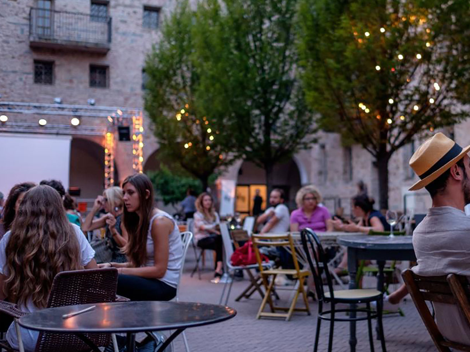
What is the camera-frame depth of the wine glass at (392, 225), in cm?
761.7
